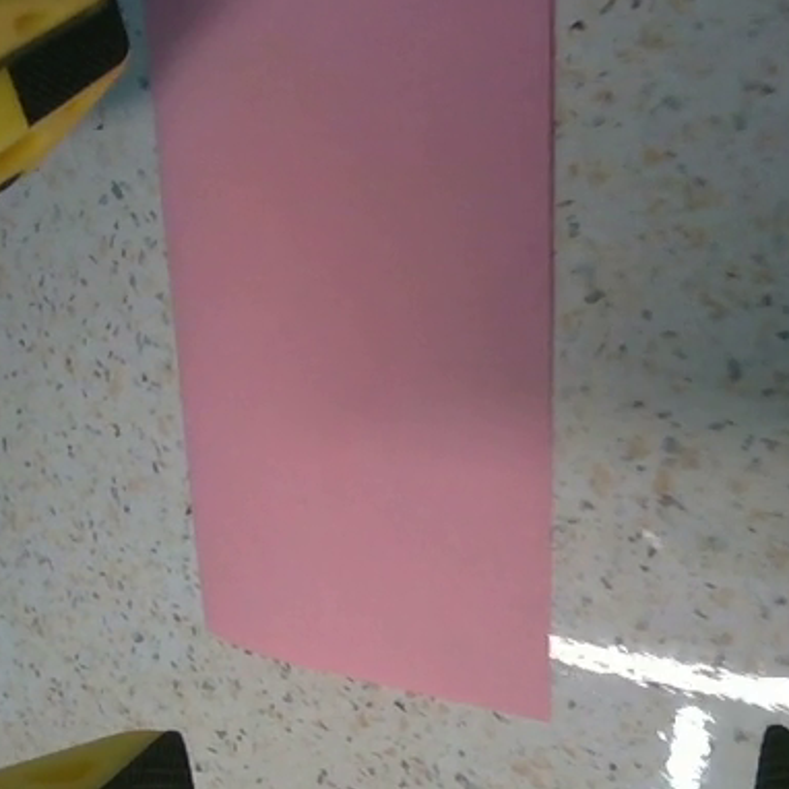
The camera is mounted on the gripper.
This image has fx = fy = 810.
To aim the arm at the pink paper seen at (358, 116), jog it 2.2 cm to the left and 6.5 cm up.
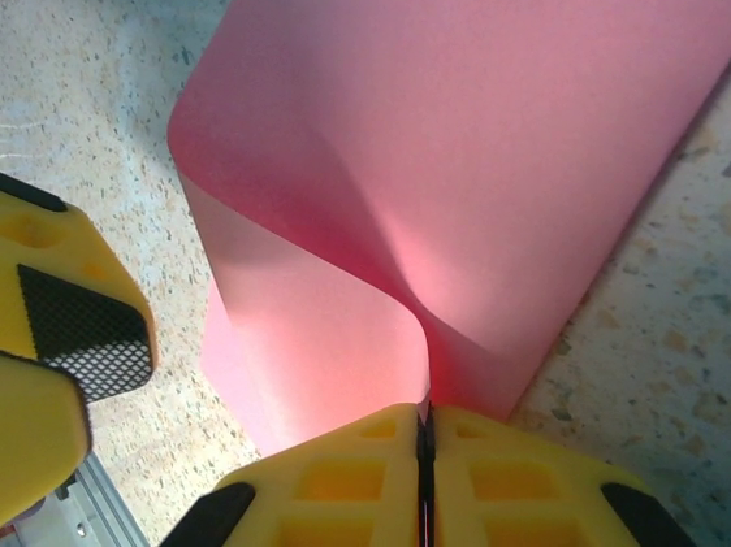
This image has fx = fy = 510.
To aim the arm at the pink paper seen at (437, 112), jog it 0.2 cm to the right and 5.4 cm up.
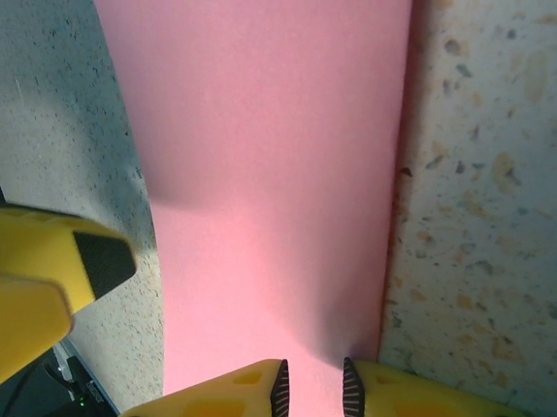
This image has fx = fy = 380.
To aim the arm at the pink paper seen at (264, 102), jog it 1.2 cm to the left and 6.1 cm up.
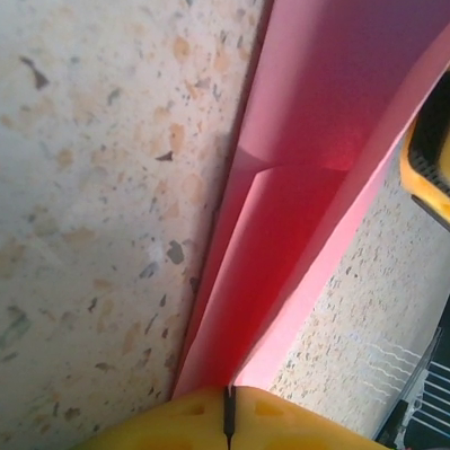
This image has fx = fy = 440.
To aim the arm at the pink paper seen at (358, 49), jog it 1.9 cm to the right and 7.0 cm up.
